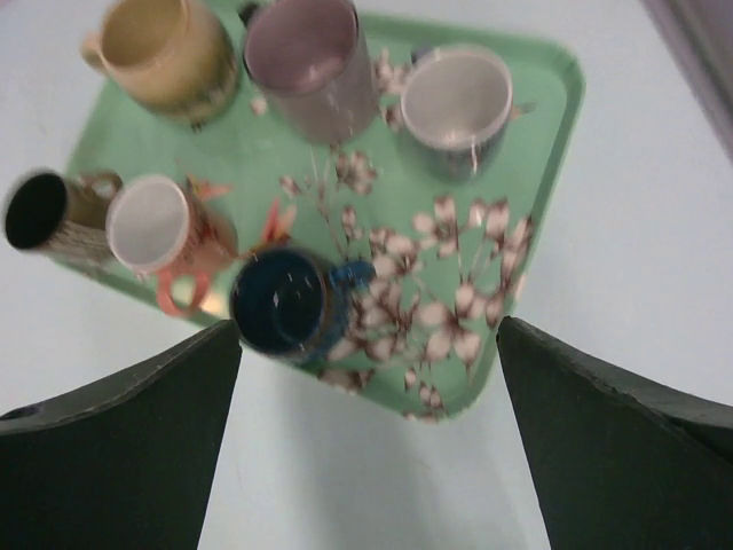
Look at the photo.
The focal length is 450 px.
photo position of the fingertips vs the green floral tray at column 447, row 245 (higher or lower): lower
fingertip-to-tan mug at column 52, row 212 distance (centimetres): 35.9
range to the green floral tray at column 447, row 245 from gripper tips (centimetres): 21.3
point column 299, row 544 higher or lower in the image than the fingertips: lower
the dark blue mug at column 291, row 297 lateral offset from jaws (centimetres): left 6.5
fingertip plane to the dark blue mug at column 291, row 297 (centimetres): 14.0
